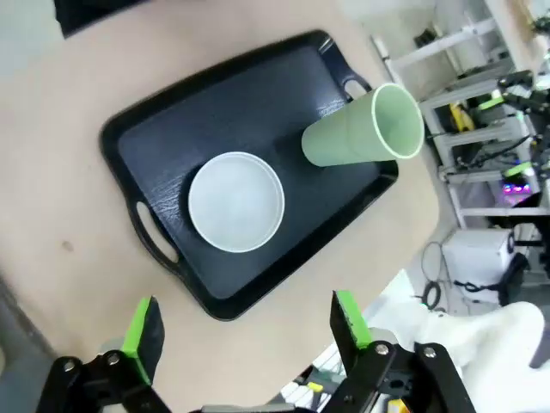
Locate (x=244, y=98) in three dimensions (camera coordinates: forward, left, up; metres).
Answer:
(0.412, 0.033, 0.158)

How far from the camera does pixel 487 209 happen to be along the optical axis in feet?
6.290

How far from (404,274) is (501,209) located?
171.5cm

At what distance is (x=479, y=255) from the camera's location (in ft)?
5.772

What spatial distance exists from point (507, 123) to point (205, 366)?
1.909 m

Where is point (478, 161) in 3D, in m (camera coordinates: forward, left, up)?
(1.774, -1.428, 0.352)

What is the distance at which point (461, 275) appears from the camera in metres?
1.976

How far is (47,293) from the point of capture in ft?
0.995

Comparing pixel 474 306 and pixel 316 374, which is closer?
pixel 316 374

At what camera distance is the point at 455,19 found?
2.312 meters

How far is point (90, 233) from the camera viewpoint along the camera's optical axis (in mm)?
330

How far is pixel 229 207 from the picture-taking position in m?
0.364

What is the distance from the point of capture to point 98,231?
0.335 m

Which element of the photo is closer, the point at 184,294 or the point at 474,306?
the point at 184,294

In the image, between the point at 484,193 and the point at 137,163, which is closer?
the point at 137,163

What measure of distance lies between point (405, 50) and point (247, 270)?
225.7cm

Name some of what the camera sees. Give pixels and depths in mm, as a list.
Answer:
- white metal rack (442, 44): 1442 mm

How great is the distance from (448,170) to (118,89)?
2147 mm
